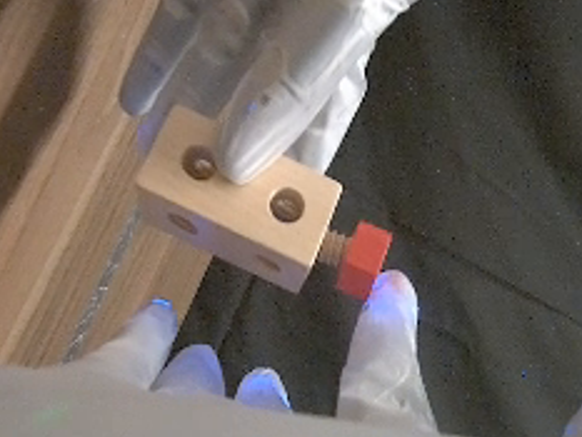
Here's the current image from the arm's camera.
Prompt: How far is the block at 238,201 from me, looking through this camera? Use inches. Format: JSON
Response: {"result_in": 7.0}

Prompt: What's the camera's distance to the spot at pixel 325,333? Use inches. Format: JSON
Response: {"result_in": 25.2}

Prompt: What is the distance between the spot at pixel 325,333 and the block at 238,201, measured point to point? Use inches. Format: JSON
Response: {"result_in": 19.0}

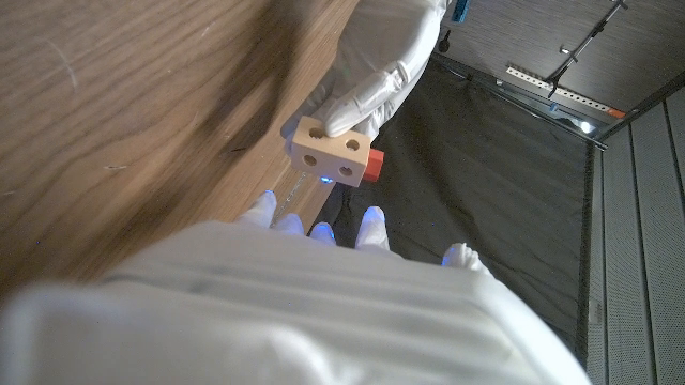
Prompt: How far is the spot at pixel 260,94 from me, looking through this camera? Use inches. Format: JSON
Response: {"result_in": 10.0}

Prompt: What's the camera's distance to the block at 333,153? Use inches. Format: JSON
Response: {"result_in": 7.6}

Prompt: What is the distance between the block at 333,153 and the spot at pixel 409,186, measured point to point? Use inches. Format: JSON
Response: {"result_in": 24.8}

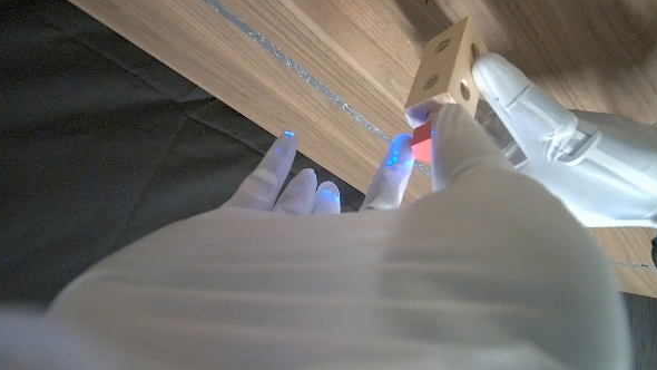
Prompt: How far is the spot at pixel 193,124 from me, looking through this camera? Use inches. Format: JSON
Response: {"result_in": 20.8}

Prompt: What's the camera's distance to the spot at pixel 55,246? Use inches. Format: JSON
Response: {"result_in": 16.5}

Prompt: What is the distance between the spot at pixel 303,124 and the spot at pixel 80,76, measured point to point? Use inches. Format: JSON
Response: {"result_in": 15.7}

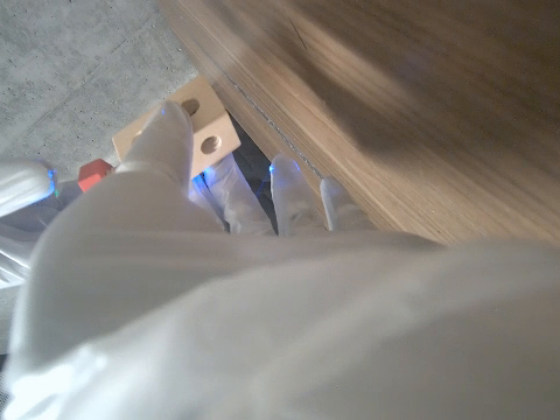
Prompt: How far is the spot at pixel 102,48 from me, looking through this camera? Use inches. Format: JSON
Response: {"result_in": 23.2}

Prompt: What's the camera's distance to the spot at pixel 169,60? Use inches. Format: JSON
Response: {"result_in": 28.0}

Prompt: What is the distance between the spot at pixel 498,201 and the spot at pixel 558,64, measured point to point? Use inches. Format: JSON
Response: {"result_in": 2.4}

